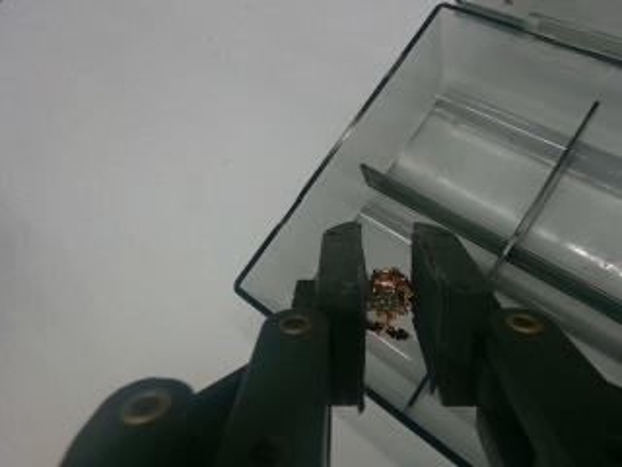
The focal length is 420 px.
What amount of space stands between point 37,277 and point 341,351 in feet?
0.669

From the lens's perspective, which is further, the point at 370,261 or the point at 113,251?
the point at 113,251

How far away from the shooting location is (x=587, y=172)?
0.483 feet

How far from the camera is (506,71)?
17.1 cm

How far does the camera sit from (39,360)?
8.09 inches

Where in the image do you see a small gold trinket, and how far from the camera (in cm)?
(387,296), 9.4 cm

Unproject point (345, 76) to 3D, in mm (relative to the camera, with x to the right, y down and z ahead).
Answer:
(17, -75, 202)

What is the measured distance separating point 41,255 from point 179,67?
12.4cm

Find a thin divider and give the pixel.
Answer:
(560, 166)

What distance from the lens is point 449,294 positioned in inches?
2.86

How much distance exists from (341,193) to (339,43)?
98mm

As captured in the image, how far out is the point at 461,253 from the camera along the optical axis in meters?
0.086

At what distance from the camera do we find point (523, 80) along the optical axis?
0.548 ft

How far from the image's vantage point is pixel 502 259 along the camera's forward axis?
141mm

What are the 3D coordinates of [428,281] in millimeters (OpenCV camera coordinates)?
(24, 10, 84)

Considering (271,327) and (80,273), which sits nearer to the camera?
(271,327)

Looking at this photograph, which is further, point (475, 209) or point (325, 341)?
point (475, 209)

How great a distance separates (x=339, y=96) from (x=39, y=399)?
19.3 cm

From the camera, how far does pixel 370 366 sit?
0.504ft
